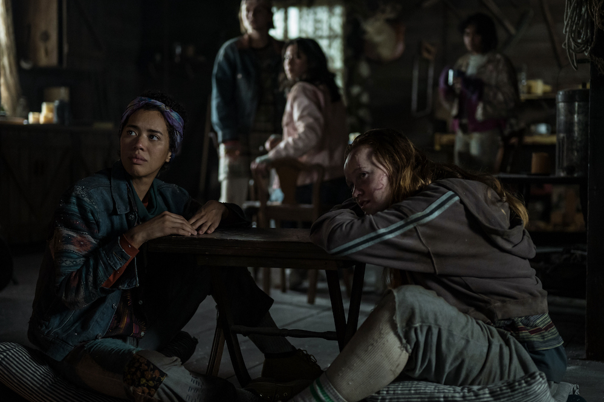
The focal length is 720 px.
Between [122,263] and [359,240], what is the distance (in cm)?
81

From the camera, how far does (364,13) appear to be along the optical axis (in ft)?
32.1

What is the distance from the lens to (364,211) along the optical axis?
230 centimetres

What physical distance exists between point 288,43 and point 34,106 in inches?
190

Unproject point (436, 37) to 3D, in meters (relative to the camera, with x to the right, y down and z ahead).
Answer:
(1.80, -2.17, 9.57)

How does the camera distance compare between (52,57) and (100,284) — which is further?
(52,57)

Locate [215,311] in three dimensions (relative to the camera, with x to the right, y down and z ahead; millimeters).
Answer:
(-538, 687, 4454)

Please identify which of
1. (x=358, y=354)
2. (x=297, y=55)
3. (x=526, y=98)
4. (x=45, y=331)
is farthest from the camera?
(x=526, y=98)

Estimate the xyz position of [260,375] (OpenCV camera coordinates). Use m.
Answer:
(-0.18, 0.75, 3.08)

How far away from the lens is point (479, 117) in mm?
6080

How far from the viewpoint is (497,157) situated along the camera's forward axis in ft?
18.9

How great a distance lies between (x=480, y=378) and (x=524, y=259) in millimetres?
411

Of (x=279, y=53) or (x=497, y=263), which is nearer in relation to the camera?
(x=497, y=263)

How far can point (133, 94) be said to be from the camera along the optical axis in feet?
35.4

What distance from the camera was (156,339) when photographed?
8.85ft

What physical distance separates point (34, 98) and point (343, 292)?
547 centimetres

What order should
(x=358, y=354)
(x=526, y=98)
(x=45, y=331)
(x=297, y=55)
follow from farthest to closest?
(x=526, y=98)
(x=297, y=55)
(x=45, y=331)
(x=358, y=354)

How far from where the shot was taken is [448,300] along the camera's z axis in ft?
7.02

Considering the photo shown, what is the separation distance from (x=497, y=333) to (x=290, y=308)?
257 centimetres

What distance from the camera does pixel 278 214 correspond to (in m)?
4.91

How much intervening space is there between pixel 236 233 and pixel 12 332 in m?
1.98

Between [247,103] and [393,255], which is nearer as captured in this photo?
[393,255]

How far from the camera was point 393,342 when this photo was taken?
6.51 feet
